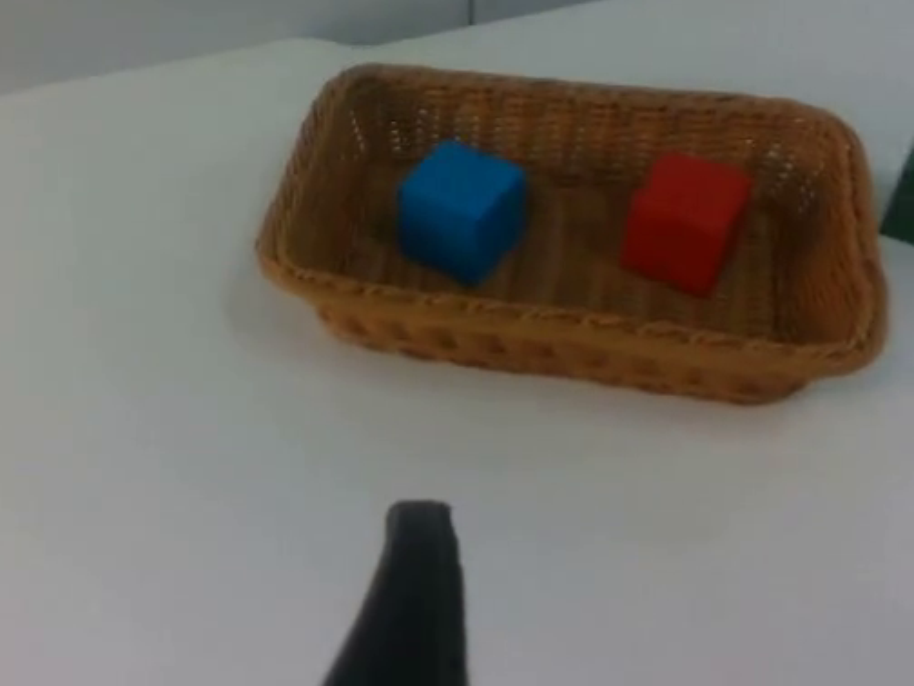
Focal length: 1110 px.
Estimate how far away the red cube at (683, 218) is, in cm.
57.6
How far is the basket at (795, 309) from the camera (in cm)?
53.3
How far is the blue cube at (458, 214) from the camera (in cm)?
59.5
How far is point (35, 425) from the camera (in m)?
0.560
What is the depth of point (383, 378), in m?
0.571
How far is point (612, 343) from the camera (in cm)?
50.1
